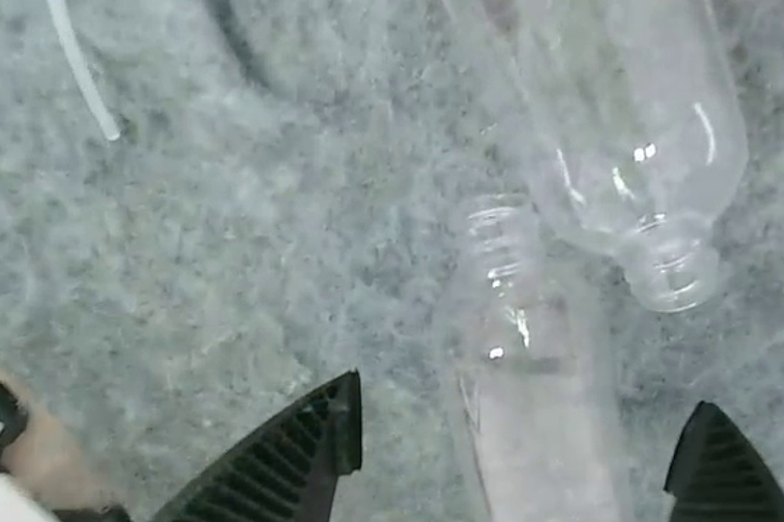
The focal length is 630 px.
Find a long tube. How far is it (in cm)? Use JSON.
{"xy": [57, 4], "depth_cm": 13.9}
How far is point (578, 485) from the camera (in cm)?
19.6
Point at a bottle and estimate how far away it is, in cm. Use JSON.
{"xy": [599, 56], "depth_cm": 14.2}
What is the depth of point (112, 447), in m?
0.194
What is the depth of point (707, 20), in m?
0.139
